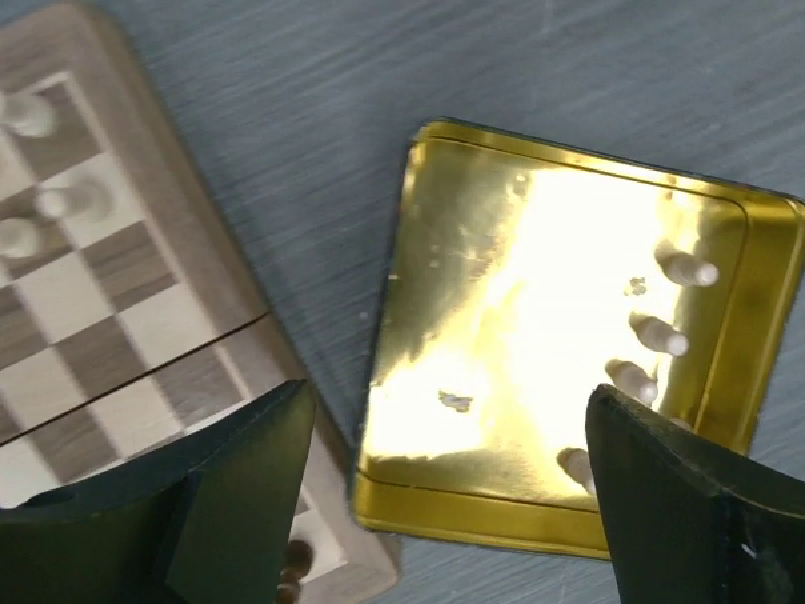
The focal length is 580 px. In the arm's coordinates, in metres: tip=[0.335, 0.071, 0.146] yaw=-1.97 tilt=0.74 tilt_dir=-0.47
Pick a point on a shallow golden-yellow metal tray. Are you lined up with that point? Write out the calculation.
Shallow golden-yellow metal tray: at (544, 226)
Where the gripper would land if it went straight down: (433, 328)
Error right in the image ≈ 0.053 m
Error up in the image ≈ 0.049 m
Image right, in the arm's axes = (cos(yaw), sin(yaw)) = (cos(-1.97), sin(-1.97)) = (-0.389, -0.921)
Image up, in the arm's axes = (-sin(yaw), cos(yaw)) = (0.921, -0.389)
Move = error right × image right + error up × image up = 0.053 × (-0.389, -0.921) + 0.049 × (0.921, -0.389) = (0.025, -0.068) m
Target = tip + move = (0.335, 0.071) + (0.025, -0.068) = (0.360, 0.003) m
Length of the move = √(0.025² + (-0.068)²) = 0.072 m
Lined up (within 0.02 m)? 0.072 ≥ 0.02, so no
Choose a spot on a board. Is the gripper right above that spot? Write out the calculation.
Board: at (84, 347)
Where the gripper would land if it went straight down: (433, 328)
Error right in the image ≈ -0.149 m
Error up in the image ≈ -0.003 m
Image right, in the arm's axes = (cos(yaw), sin(yaw)) = (cos(-1.97), sin(-1.97)) = (-0.389, -0.921)
Image up, in the arm's axes = (-sin(yaw), cos(yaw)) = (0.921, -0.389)
Move = error right × image right + error up × image up = -0.149 × (-0.389, -0.921) + (-0.003) × (0.921, -0.389) = (0.055, 0.138) m
Target = tip + move = (0.335, 0.071) + (0.055, 0.138) = (0.390, 0.209) m
Length of the move = √(0.055² + 0.138²) = 0.149 m
Lined up (within 0.02 m)? 0.149 ≥ 0.02, so no
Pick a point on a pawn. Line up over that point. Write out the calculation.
Pawn: at (21, 112)
Where the gripper would land if it went straight down: (433, 328)
Error right in the image ≈ -0.155 m
Error up in the image ≈ 0.089 m
Image right, in the arm's axes = (cos(yaw), sin(yaw)) = (cos(-1.97), sin(-1.97)) = (-0.389, -0.921)
Image up, in the arm's axes = (-sin(yaw), cos(yaw)) = (0.921, -0.389)
Move = error right × image right + error up × image up = -0.155 × (-0.389, -0.921) + 0.089 × (0.921, -0.389) = (0.142, 0.108) m
Target = tip + move = (0.335, 0.071) + (0.142, 0.108) = (0.477, 0.179) m
Length of the move = √(0.142² + 0.108²) = 0.178 m
Already lined up (within 0.02 m)? 0.178 ≥ 0.02, so no
